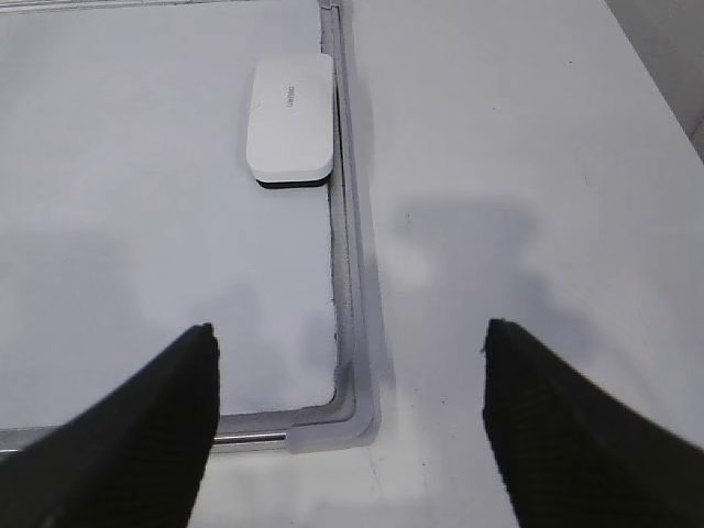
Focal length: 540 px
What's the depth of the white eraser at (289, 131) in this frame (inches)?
15.1 in.

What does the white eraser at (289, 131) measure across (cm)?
6.1 cm.

